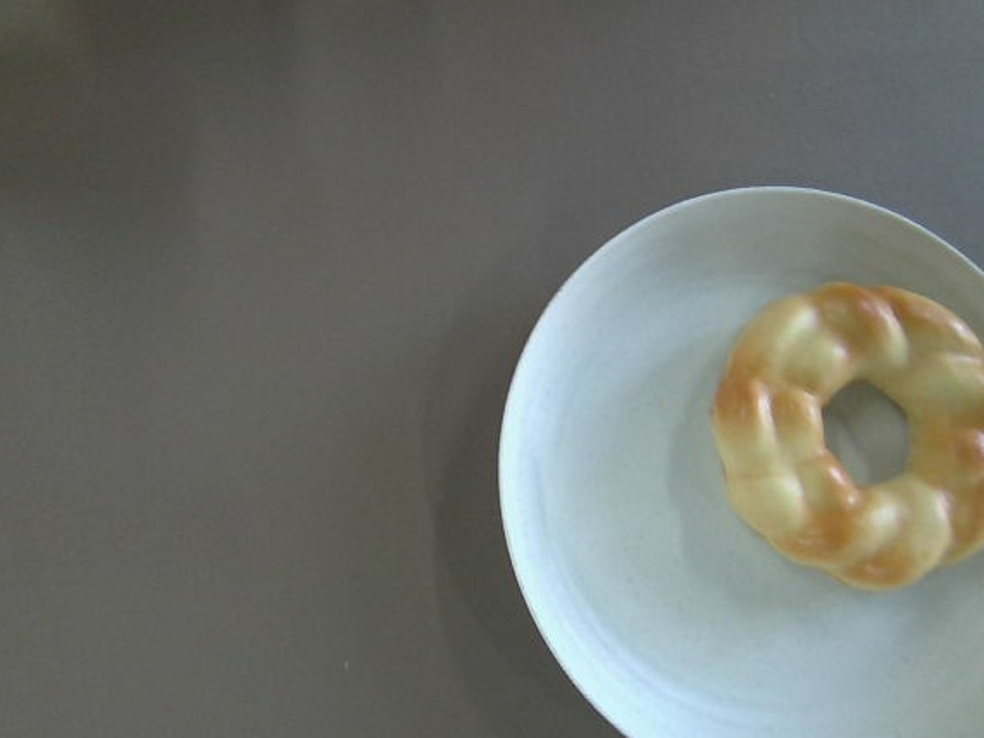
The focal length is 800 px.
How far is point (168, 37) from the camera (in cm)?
30.2
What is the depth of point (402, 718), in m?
0.266
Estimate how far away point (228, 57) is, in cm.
30.2
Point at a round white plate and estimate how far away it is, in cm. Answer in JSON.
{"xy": [784, 685], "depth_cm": 26.6}
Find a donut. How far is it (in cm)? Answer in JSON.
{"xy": [878, 535], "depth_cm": 25.4}
